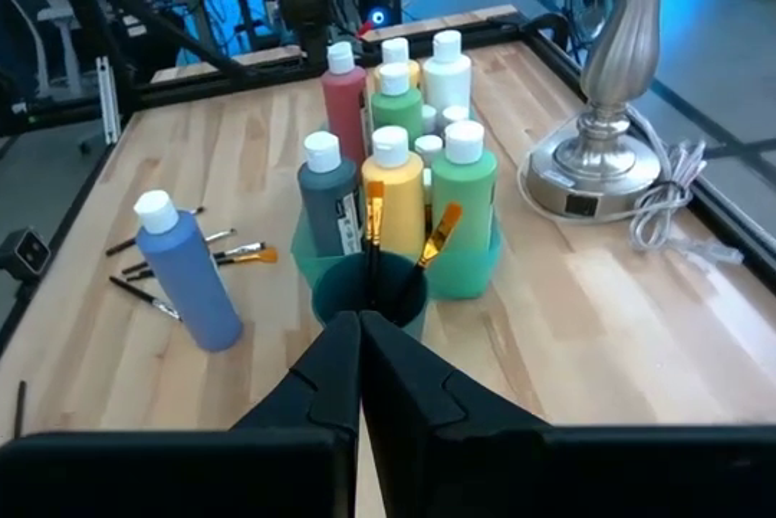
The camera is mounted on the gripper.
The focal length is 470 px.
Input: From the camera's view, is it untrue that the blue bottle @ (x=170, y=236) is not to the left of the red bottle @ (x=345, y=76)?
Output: yes
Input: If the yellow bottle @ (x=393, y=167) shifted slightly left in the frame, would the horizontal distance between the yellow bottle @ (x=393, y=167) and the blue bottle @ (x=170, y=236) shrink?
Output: yes
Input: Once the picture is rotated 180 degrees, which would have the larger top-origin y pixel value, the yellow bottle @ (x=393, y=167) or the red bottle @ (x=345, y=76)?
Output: the red bottle
